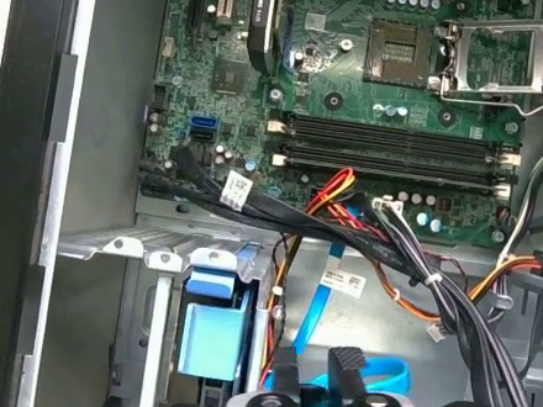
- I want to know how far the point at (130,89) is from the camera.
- Approx. 277 mm.
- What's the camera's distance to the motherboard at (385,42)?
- Approx. 316 mm.
